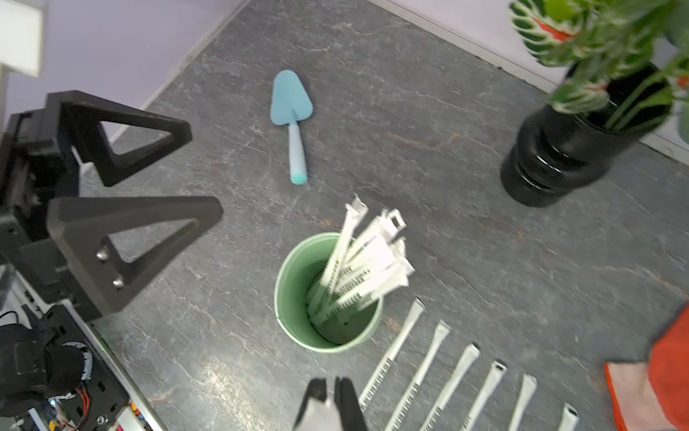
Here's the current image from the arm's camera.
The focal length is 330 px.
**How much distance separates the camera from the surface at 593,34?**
24.3 centimetres.

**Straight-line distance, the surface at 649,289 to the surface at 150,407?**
66.8 centimetres.

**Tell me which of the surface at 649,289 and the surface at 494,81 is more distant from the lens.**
The surface at 494,81.

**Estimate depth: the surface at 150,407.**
44.6 centimetres.

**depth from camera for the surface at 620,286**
43.8 centimetres.

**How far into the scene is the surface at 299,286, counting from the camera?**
37.1 centimetres.

